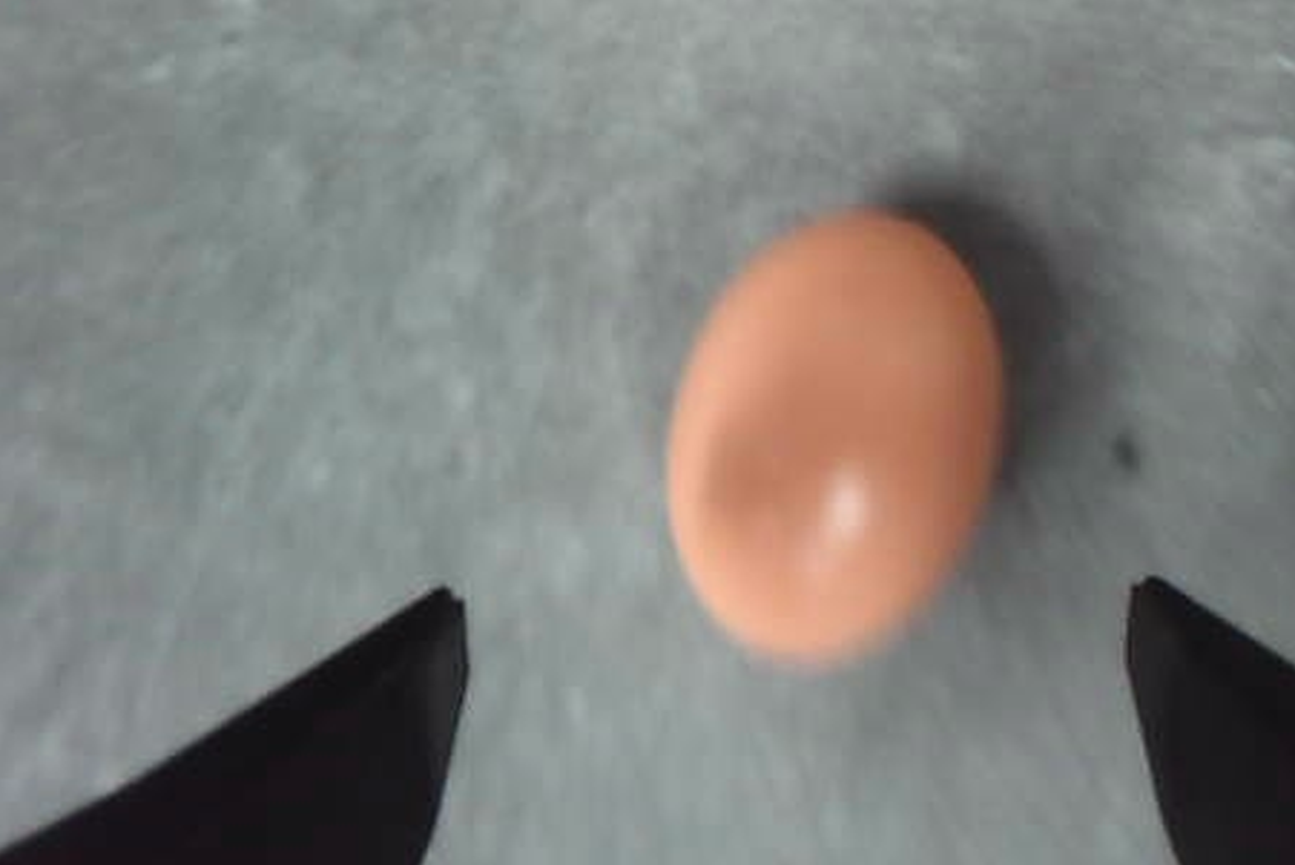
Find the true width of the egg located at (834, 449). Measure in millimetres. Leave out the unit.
44

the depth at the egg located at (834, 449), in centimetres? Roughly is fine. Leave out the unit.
16

